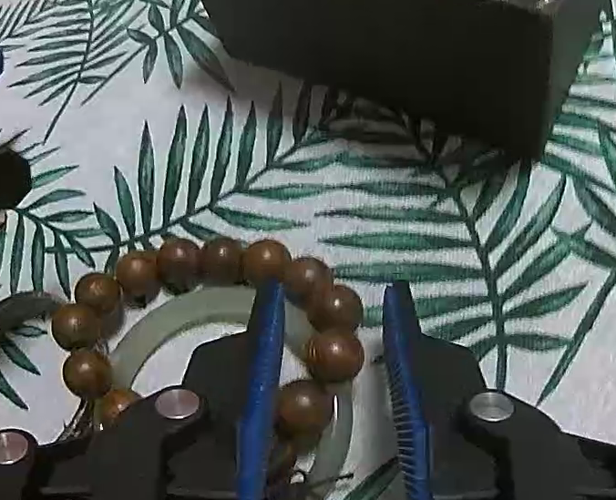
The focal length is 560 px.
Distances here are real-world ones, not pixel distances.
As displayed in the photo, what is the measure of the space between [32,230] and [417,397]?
16.6cm

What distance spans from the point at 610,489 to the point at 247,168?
0.475ft

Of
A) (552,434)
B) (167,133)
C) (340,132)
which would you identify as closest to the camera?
(552,434)

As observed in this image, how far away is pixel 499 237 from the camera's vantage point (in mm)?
148

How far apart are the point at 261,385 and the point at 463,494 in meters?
0.037

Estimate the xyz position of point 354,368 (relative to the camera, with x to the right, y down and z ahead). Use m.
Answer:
(0.011, 0.029, 0.133)

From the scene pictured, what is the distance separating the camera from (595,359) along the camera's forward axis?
0.126 meters

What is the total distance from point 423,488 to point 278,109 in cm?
14.7

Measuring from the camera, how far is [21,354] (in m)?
0.171

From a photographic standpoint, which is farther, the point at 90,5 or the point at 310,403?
the point at 90,5

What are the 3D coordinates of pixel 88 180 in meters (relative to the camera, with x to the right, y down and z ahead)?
(-0.082, -0.024, 0.199)

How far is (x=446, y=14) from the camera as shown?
12.3cm

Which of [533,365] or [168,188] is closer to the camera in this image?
[533,365]

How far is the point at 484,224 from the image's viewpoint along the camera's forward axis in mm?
151

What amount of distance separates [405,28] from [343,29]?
0.023m

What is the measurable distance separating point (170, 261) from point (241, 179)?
39 millimetres

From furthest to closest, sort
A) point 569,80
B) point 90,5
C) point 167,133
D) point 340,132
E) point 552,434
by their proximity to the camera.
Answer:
point 90,5
point 167,133
point 340,132
point 569,80
point 552,434

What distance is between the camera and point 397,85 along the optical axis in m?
0.161

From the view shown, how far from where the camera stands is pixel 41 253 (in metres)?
0.189

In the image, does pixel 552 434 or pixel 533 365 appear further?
pixel 533 365

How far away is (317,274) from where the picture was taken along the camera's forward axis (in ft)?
0.480

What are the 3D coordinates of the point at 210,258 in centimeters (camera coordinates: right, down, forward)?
(-2.8, 0.3, 15.7)

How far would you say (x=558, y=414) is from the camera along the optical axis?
123 mm
